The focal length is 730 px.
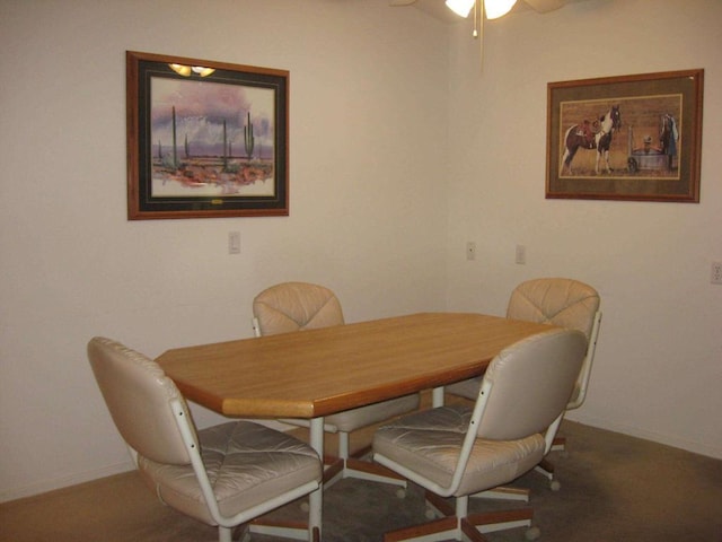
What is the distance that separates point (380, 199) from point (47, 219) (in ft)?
7.11

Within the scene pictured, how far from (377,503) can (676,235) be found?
225 centimetres

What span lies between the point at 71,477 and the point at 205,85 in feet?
6.77

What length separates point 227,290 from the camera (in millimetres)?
4008

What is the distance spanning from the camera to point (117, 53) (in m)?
3.48

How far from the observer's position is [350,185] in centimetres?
461

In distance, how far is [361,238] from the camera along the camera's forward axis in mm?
4703

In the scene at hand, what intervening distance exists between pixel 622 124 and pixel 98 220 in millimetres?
2988

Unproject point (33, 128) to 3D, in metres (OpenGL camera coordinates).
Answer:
(-1.46, 0.64, -3.26)

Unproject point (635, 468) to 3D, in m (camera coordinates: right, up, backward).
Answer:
(1.44, -1.03, -3.81)

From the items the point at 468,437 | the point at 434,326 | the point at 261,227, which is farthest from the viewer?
the point at 261,227

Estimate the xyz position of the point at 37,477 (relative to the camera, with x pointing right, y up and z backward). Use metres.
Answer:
(-1.50, -0.95, -3.38)

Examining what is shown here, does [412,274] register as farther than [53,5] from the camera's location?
Yes

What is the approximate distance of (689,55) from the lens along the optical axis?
3.99 m

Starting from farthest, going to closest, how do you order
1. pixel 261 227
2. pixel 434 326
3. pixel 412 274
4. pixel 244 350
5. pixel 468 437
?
1. pixel 412 274
2. pixel 261 227
3. pixel 434 326
4. pixel 244 350
5. pixel 468 437

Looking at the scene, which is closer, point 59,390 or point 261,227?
point 59,390

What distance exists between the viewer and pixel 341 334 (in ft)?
10.8

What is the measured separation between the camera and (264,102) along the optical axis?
407cm

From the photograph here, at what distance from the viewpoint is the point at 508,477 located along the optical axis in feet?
8.75

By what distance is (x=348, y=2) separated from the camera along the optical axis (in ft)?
14.6

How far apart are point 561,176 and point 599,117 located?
426 millimetres

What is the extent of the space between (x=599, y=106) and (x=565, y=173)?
0.45m

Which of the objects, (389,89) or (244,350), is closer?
(244,350)
